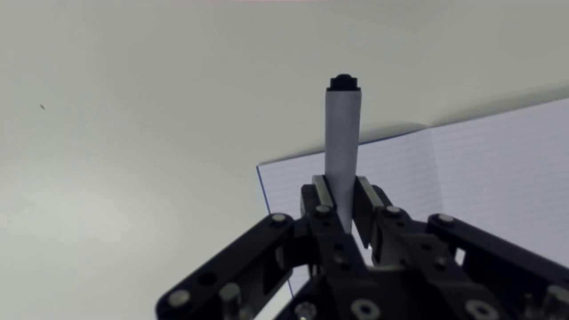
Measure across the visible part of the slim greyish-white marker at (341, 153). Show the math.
Physical span ≈ 1.6 cm
Edge pixels: (325, 153), (357, 153)
Span in the image = 357 - 325 = 32 px
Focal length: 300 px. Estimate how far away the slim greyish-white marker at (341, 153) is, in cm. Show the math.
Distance = focal length · physical span / span in the image = 300 · 1.6 / 32 = 15.0 cm
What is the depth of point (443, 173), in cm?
28.8
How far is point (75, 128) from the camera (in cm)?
36.2
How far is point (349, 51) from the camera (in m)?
0.283
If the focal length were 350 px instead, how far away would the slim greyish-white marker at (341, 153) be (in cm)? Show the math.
Distance = focal length · physical span / span in the image = 350 · 1.6 / 32 = 17.5 cm
